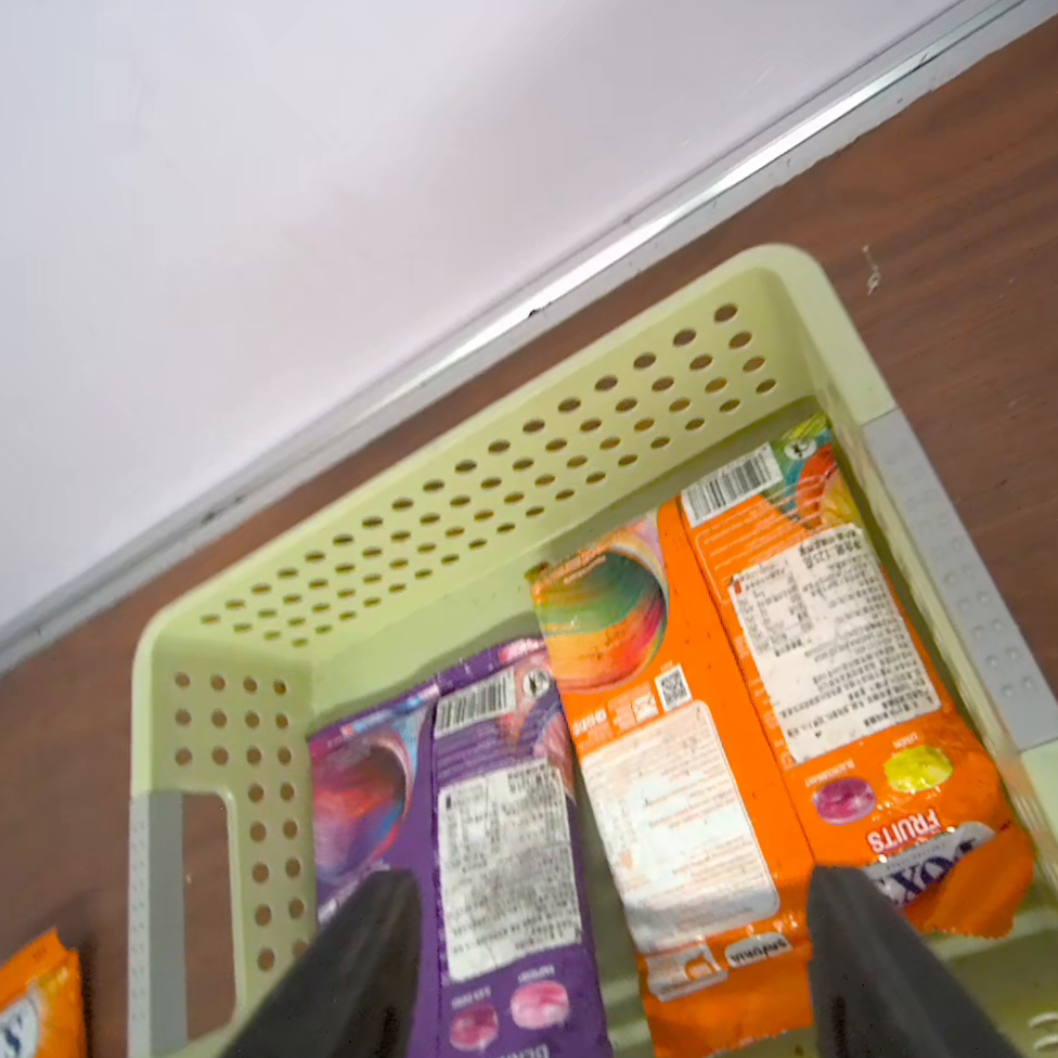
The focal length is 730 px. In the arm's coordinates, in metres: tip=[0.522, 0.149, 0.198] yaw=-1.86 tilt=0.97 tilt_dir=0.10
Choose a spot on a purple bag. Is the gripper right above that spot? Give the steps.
Purple bag: at (505, 857)
Going straight down, the gripper lands at: (834, 867)
Offset right in the image ≈ -0.103 m
Offset up in the image ≈ 0.001 m
Image right, in the arm's axes = (cos(yaw), sin(yaw)) = (cos(-1.86), sin(-1.86)) = (-0.285, -0.958)
Image up, in the arm's axes = (-sin(yaw), cos(yaw)) = (0.958, -0.285)
Move = offset right × image right + offset up × image up = -0.103 × (-0.285, -0.958) + 0.001 × (0.958, -0.285) = (0.030, 0.098) m
Goal = tip + move = (0.522, 0.149) + (0.030, 0.098) = (0.552, 0.247) m
Length of the move = √(0.030² + 0.098²) = 0.102 m
Lined up (within 0.02 m)? 0.102 ≥ 0.02, so no
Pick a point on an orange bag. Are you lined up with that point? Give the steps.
Orange bag: at (735, 707)
Going straight down, the gripper lands at: (834, 867)
Offset right in the image ≈ -0.021 m
Offset up in the image ≈ 0.045 m
Image right, in the arm's axes = (cos(yaw), sin(yaw)) = (cos(-1.86), sin(-1.86)) = (-0.285, -0.958)
Image up, in the arm's axes = (-sin(yaw), cos(yaw)) = (0.958, -0.285)
Move = offset right × image right + offset up × image up = -0.021 × (-0.285, -0.958) + 0.045 × (0.958, -0.285) = (0.049, 0.007) m
Goal = tip + move = (0.522, 0.149) + (0.049, 0.007) = (0.571, 0.156) m
Length of the move = √(0.049² + 0.007²) = 0.049 m
Lined up (within 0.02 m)? 0.049 ≥ 0.02, so no
